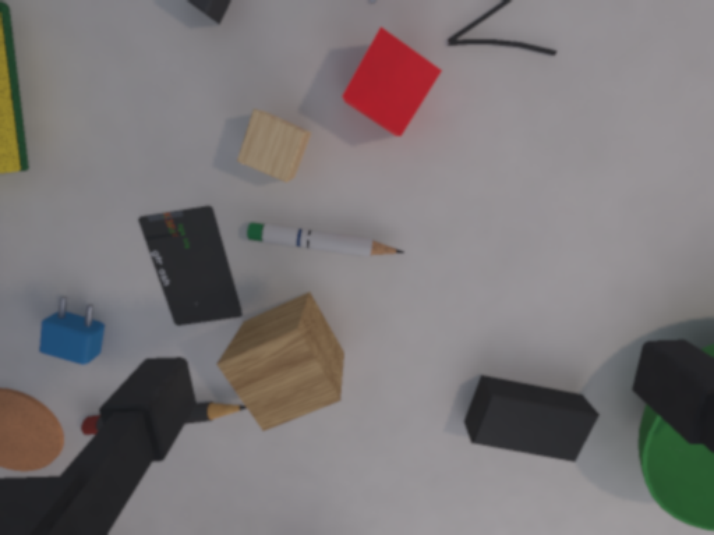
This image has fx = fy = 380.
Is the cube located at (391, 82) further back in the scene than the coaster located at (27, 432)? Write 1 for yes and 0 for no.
0
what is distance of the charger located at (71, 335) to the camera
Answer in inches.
10.7 in
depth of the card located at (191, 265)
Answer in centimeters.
27.5 cm
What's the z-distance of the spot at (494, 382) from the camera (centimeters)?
29.5 cm
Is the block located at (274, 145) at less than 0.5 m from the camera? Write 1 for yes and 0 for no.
1
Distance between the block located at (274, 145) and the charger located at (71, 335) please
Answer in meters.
0.204 m
